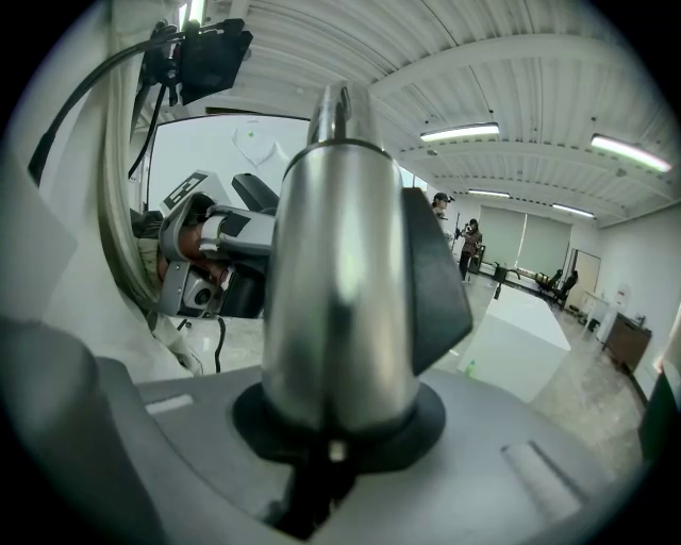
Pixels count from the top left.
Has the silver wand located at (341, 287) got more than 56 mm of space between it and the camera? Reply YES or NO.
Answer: YES
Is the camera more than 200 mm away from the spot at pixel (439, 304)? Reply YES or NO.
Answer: NO
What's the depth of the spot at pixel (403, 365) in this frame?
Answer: ~94 mm
